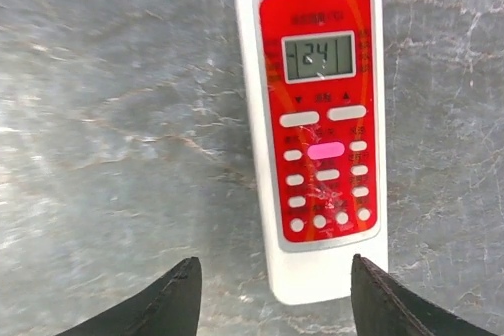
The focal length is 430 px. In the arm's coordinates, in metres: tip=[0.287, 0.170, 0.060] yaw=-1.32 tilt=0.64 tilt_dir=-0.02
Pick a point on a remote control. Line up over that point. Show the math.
Remote control: pixel (309, 18)
Going straight down, the gripper lands at: (261, 236)
Gap right in the picture ≈ 0.018 m
Gap up in the picture ≈ 0.084 m
Picture right, in the arm's axes = (cos(yaw), sin(yaw)) = (cos(-1.32), sin(-1.32)) = (0.248, -0.969)
Picture up, in the arm's axes = (-sin(yaw), cos(yaw)) = (0.969, 0.248)
Move = gap right * picture right + gap up * picture up = 0.018 * (0.248, -0.969) + 0.084 * (0.969, 0.248) = (0.086, 0.003) m
Goal = tip + move = (0.287, 0.170) + (0.086, 0.003) = (0.373, 0.173) m
Distance to move = sqrt(0.086^2 + 0.003^2) = 0.086 m
Already lined up (within 0.02 m)? 0.086 >= 0.02, so no
